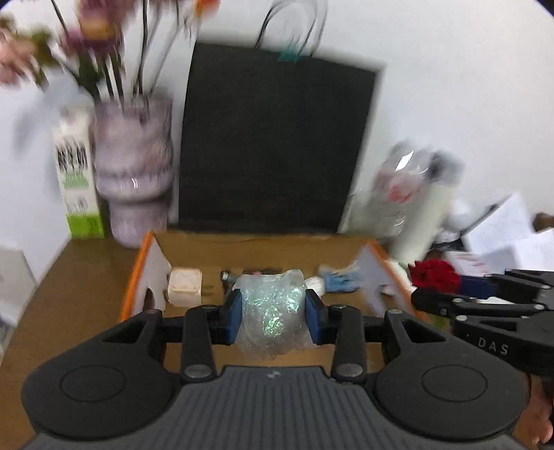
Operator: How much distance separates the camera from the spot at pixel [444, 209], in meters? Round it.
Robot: The spot at pixel [444, 209] appears at a camera distance of 0.37 meters.
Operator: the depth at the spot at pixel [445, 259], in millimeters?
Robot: From the lens, the spot at pixel [445, 259] is about 416 millimeters away.
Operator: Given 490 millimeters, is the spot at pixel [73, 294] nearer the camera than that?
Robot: yes
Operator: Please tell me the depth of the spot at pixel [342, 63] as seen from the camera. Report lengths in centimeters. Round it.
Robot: The estimated depth of the spot at pixel [342, 63] from the camera is 28 centimeters.
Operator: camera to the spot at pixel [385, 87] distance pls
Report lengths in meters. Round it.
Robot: The distance from the camera to the spot at pixel [385, 87] is 0.39 meters.
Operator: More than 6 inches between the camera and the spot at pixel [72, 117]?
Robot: yes
